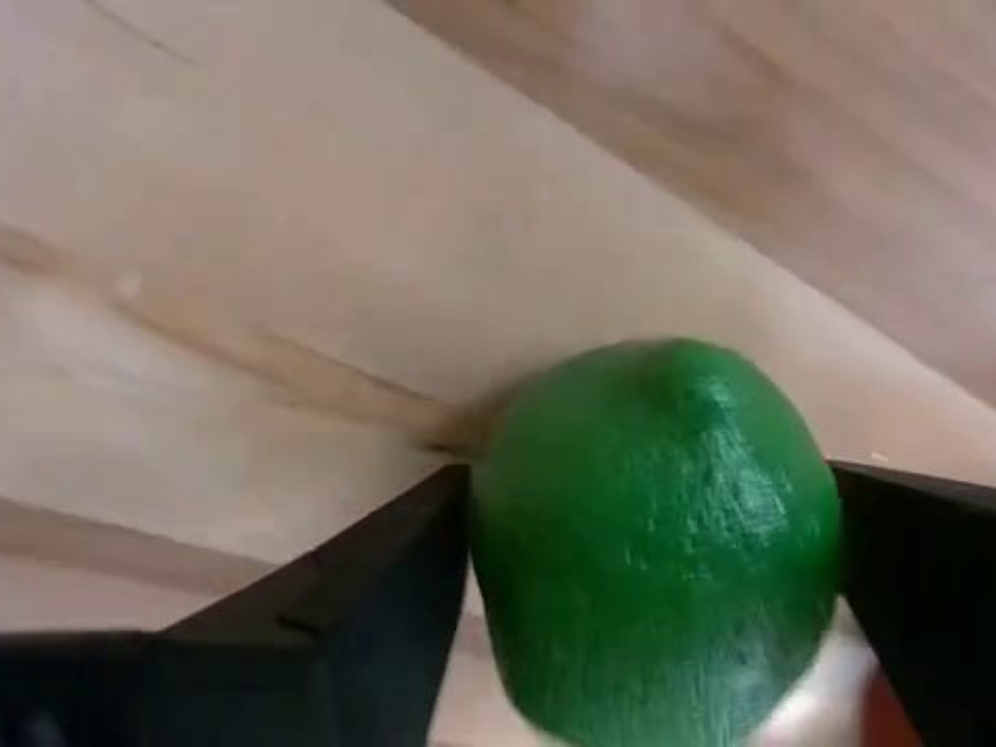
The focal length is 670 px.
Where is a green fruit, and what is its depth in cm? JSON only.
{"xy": [658, 507], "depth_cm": 7.8}
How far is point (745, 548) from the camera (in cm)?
7.9
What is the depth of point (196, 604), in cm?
11.6
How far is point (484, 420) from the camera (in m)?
0.105
